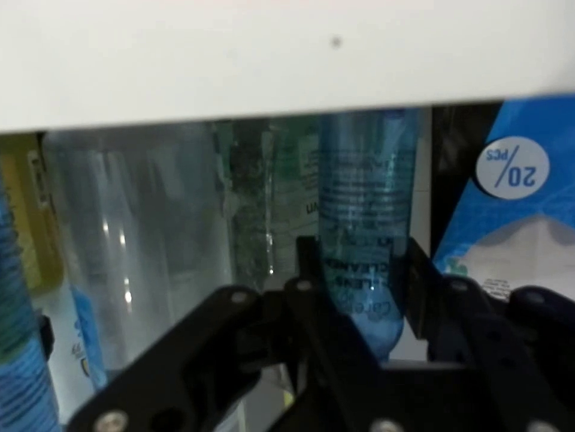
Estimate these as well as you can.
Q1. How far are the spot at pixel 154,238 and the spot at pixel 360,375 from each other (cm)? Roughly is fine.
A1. 10 cm

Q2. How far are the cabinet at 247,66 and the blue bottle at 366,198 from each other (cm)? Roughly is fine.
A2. 8 cm

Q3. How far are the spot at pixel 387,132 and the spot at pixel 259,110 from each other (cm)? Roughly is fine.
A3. 8 cm

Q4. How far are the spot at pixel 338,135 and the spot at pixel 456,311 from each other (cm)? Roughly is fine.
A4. 6 cm

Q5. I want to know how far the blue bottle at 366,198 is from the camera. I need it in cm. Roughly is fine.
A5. 14 cm

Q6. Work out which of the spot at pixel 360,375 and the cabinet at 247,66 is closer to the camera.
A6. The cabinet at 247,66

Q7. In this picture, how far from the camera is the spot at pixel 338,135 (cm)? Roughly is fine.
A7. 14 cm

